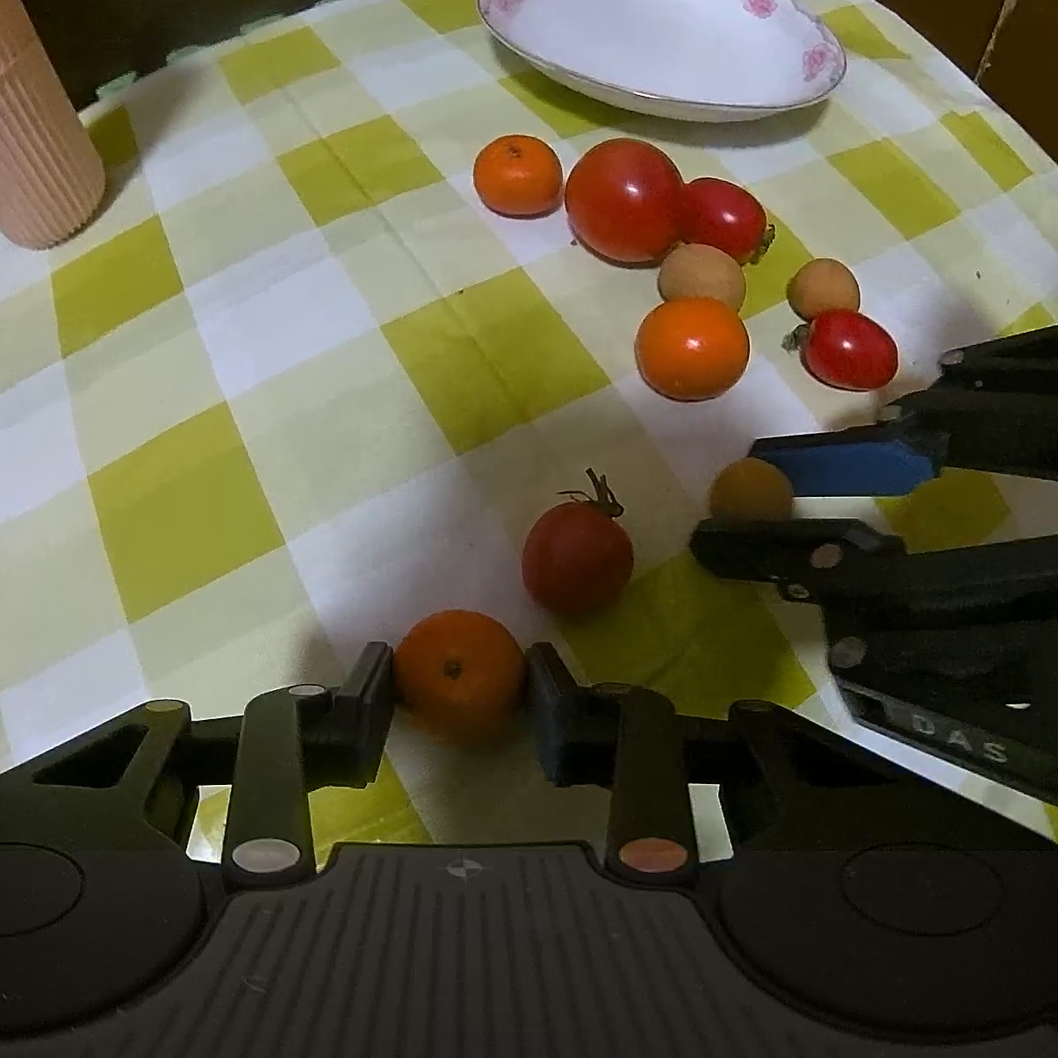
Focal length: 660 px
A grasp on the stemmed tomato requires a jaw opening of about one inch.
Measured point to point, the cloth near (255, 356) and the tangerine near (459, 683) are five inches apart.
